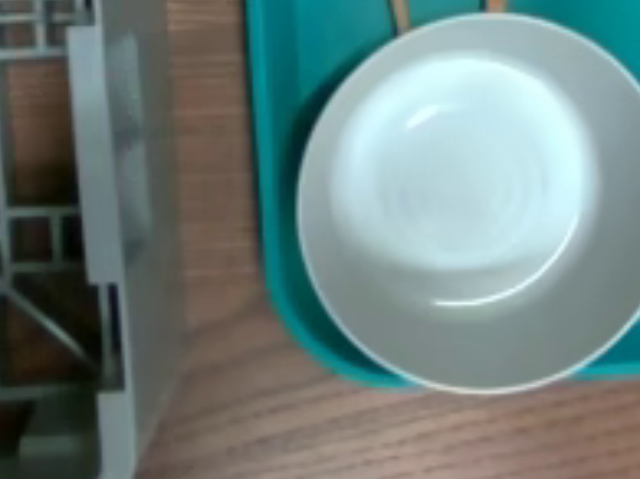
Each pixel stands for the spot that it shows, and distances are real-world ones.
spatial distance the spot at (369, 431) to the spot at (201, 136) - 12.5 centimeters
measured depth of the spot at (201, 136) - 37.5 centimeters
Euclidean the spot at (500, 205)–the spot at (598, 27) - 7.2 centimeters
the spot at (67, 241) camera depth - 36.4 centimeters
